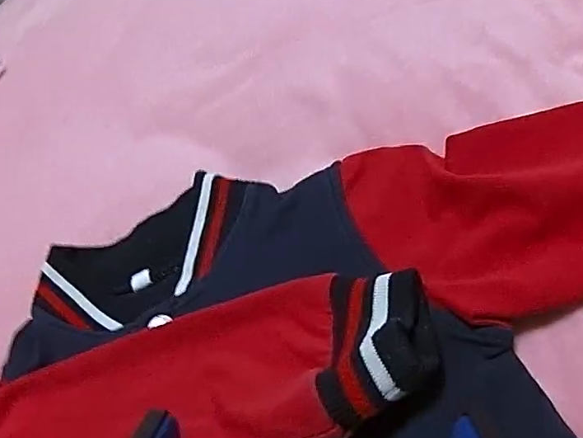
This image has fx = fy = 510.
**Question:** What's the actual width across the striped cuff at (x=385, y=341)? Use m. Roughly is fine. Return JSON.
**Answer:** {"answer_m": 0.04}

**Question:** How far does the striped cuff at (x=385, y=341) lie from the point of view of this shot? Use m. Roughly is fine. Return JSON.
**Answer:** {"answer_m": 0.20}

